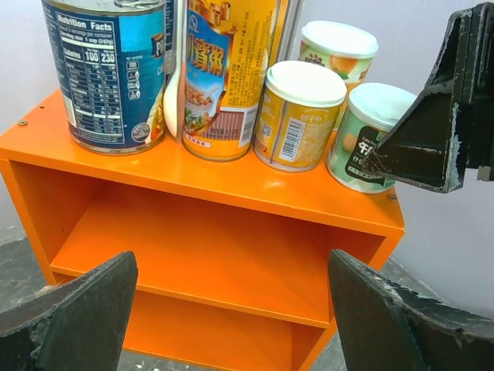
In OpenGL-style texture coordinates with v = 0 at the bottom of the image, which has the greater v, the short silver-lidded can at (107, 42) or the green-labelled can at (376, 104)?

The short silver-lidded can

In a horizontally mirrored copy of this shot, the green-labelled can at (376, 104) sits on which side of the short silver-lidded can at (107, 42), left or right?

Left

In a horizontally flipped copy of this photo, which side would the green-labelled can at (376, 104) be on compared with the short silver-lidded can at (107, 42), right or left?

Left

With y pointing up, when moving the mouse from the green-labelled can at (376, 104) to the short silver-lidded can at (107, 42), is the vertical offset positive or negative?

Positive

